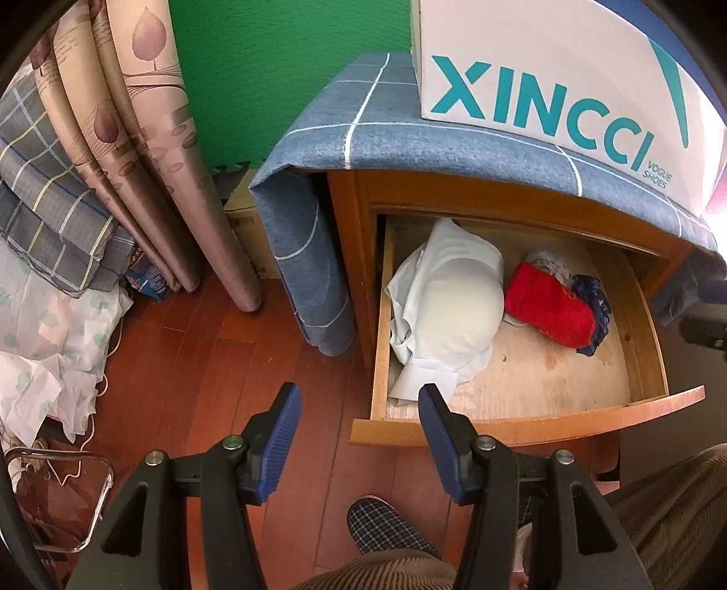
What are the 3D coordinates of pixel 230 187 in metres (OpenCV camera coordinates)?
(-0.316, -0.308, 0.583)

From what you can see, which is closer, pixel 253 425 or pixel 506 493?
pixel 506 493

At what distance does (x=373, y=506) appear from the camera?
0.382 m

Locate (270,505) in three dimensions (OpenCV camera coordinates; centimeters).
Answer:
(-17.0, 36.7, 41.8)

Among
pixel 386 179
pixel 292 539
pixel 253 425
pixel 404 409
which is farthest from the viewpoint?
pixel 292 539

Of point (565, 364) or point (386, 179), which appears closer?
point (386, 179)

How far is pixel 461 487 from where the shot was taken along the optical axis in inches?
2.41

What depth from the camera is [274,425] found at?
0.084m

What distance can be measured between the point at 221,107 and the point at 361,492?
0.848 m

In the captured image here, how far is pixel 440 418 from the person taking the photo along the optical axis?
0.088m

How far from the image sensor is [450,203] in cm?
19.7

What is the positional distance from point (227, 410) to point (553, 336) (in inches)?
23.22

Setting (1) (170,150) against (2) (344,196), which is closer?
(2) (344,196)

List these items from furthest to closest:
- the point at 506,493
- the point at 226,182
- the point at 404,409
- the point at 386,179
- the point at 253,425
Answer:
the point at 226,182
the point at 404,409
the point at 386,179
the point at 253,425
the point at 506,493

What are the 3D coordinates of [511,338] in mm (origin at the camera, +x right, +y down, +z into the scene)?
(177, 30, 290)

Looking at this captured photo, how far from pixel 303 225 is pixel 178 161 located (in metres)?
0.290

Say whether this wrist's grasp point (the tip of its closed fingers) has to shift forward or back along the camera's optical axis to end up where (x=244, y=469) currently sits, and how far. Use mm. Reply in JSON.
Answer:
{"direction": "back", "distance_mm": 64}

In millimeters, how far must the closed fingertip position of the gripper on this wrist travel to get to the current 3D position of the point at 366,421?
30

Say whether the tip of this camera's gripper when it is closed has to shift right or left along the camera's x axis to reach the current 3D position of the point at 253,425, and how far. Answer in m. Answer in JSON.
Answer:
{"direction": "left", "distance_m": 0.035}

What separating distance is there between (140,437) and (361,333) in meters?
0.624

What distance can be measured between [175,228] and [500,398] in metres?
0.731

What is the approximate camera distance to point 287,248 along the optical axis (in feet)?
0.604

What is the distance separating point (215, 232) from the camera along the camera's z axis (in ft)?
1.398

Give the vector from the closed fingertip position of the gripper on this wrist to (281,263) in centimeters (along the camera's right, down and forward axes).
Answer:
(-5.6, -7.1, 6.6)

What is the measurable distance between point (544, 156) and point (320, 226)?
173 millimetres

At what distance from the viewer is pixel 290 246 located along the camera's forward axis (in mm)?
184

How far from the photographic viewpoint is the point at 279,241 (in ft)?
0.574
